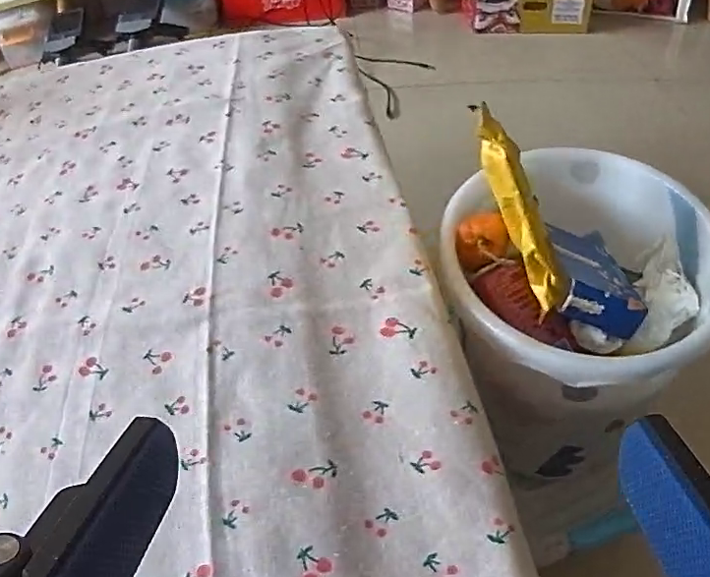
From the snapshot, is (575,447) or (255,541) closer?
(255,541)

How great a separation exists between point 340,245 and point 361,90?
17.7 cm

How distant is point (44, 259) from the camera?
34.4 cm

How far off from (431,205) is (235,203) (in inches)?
19.90

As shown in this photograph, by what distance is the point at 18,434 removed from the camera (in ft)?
0.858

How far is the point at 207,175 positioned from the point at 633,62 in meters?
1.074

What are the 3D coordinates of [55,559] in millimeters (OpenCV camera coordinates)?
(-42, 37, 70)

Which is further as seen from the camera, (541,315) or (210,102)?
(210,102)

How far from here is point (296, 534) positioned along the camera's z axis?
226 mm

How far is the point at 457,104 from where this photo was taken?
3.305 feet

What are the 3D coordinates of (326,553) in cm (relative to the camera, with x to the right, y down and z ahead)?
(-1.2, 10.3, 22.0)

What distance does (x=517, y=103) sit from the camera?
3.295 ft

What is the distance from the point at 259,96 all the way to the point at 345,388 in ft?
0.867

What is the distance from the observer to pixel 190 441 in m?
0.257

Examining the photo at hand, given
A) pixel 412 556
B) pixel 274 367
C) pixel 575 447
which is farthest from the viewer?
pixel 575 447

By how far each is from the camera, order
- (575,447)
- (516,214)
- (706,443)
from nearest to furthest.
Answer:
(516,214) < (575,447) < (706,443)

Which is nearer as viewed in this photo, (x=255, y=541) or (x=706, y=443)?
(x=255, y=541)

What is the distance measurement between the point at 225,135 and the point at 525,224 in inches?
8.86

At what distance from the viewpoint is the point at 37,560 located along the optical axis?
0.070 metres

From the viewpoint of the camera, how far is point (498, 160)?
0.287m

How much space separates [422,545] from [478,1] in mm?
1180

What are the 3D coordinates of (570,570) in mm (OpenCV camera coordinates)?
(193, 262, 488)

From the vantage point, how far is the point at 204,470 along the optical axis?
24.6 centimetres
